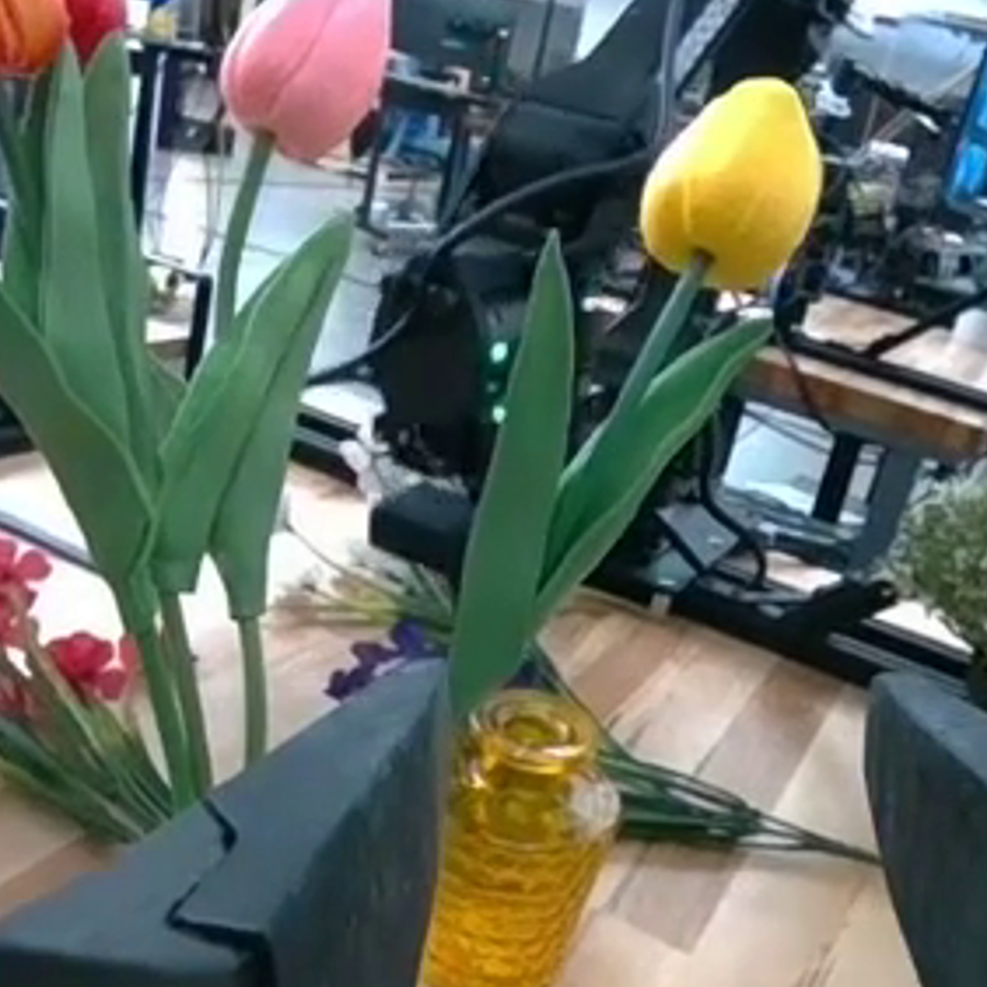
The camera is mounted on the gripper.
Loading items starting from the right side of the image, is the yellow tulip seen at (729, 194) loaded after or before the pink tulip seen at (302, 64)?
before
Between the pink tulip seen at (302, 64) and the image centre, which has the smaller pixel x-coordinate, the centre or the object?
the object
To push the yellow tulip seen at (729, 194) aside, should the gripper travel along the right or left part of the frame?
right
